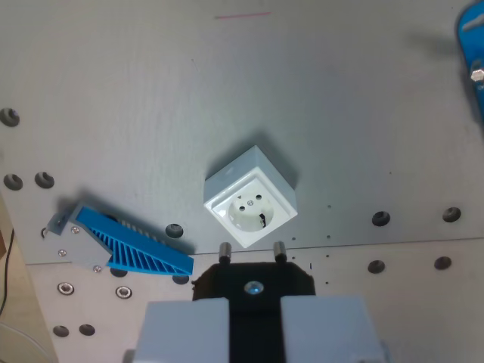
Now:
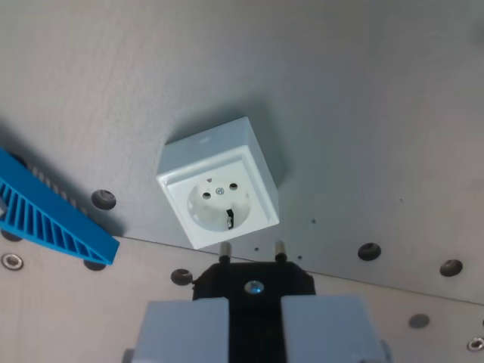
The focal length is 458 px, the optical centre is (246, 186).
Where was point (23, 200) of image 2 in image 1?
[121, 244]
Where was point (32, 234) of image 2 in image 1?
[133, 266]
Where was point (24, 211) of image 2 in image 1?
[124, 251]
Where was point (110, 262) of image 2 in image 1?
[190, 273]
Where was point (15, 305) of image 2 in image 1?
[133, 324]
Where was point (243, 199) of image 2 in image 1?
[267, 204]
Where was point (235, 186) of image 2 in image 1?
[260, 196]
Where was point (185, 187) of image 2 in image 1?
[224, 206]
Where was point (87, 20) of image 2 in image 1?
[132, 114]
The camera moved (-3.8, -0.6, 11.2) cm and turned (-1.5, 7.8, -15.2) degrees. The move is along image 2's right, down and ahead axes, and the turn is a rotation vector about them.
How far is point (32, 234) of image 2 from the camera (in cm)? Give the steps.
Match in image 1: (133, 266)
Lens distortion: small
Without the rotation = (133, 266) rotated by (1.5, -7.8, 15.2) degrees = (49, 215)
Shift in y = 215 - 234 = -19 px
Pixels from centre = 215 - 186 = 29 px
Depth = (focal length · move down - pixels from centre · move ahead) / shift = (458 · (-0.6) - 29 · 11.2) / (-19) = (-274.8 - 324.8) / (-19) = -599.6 / (-19) = 31.6 cm
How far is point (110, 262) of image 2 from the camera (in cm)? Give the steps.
Match in image 1: (190, 273)
Lens distortion: small
Without the rotation = (190, 273) rotated by (1.5, -7.8, 15.2) degrees = (106, 237)
Shift in y = 237 - 262 = -25 px
Pixels from centre = 237 - 186 = 51 px
Depth = (focal length · move down - pixels from centre · move ahead) / shift = (458 · (-0.6) - 51 · 11.2) / (-25) = (-274.8 - 571.2) / (-25) = -846 / (-25) = 33.8 cm
